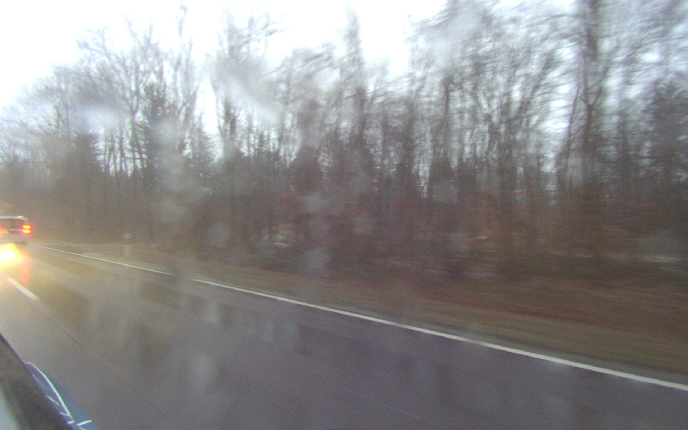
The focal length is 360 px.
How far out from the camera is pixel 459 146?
1183cm

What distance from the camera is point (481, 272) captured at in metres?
15.6

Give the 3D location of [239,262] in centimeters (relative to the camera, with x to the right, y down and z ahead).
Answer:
(-455, 216, 1650)

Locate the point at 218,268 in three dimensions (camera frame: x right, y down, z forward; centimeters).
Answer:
(-488, 216, 1454)

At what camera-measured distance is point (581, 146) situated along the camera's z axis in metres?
13.7

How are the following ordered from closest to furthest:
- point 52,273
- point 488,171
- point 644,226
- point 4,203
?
point 52,273 < point 488,171 < point 644,226 < point 4,203

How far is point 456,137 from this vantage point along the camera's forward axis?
13.9 m

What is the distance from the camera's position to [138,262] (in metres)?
15.1

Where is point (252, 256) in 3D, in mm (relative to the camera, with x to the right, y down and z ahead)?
(-4507, 2185, 18769)

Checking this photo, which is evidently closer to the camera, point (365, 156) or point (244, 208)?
point (365, 156)

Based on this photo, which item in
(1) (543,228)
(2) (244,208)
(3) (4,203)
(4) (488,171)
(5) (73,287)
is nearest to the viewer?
(5) (73,287)

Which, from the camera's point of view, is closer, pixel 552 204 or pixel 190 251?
pixel 552 204

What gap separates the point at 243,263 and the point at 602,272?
1569 centimetres

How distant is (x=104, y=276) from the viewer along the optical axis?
997cm

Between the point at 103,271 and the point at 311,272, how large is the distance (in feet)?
22.7

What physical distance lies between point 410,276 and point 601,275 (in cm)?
688

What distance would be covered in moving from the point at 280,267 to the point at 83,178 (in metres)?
40.5

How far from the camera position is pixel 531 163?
13.9 meters

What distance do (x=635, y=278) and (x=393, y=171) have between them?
1064 centimetres

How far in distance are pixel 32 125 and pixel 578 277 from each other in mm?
60185

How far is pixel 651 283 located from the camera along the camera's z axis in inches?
526

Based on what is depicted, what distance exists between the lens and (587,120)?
1377cm

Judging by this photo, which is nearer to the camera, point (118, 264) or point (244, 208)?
point (118, 264)
